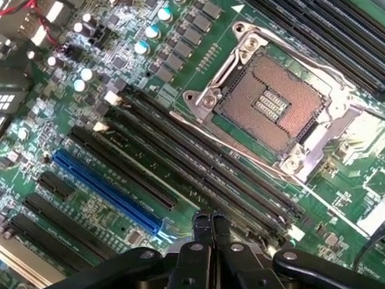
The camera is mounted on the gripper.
Measured from the camera, the empty processor socket seen at 274,101 is 8 inches away.
The span of the empty processor socket seen at 274,101 from edge to edge is 2 inches.
